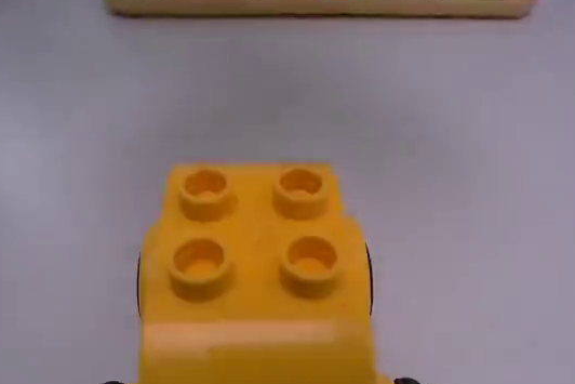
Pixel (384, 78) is 0 millimetres above the tabletop.
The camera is 120 millimetres above the tabletop.
